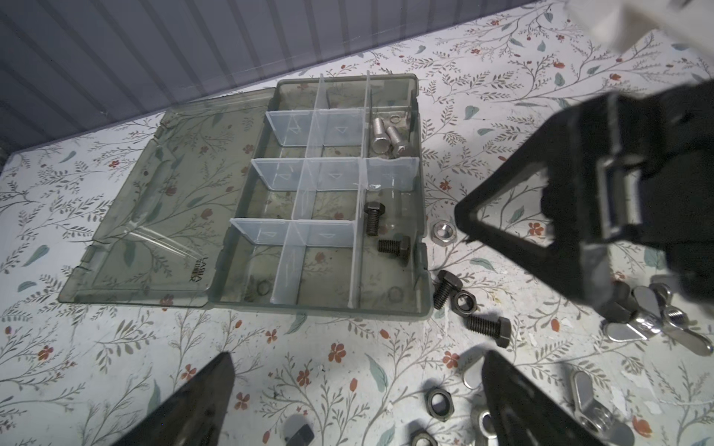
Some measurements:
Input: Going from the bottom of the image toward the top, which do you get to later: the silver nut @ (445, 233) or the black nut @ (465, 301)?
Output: the silver nut
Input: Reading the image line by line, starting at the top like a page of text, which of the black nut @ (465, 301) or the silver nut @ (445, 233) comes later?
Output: the black nut
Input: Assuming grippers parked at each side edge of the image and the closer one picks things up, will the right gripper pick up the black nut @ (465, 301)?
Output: yes
